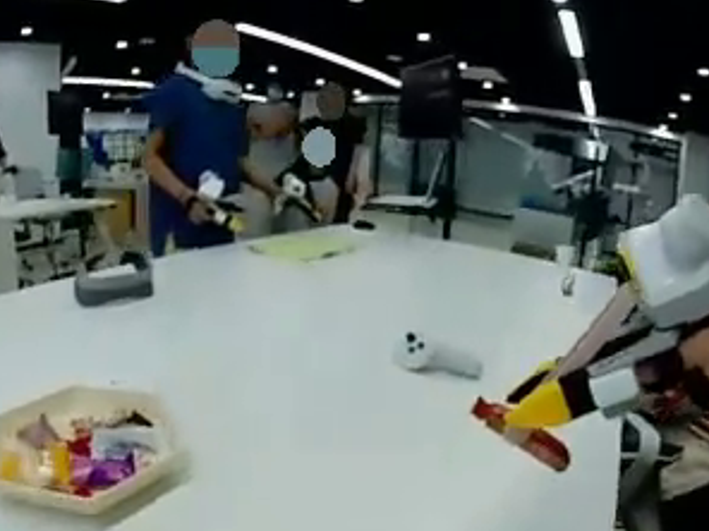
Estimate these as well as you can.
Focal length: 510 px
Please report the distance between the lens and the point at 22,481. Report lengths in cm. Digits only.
34.8
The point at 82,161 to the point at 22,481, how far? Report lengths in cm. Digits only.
394.7
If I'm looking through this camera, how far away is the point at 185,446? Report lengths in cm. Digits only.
47.3
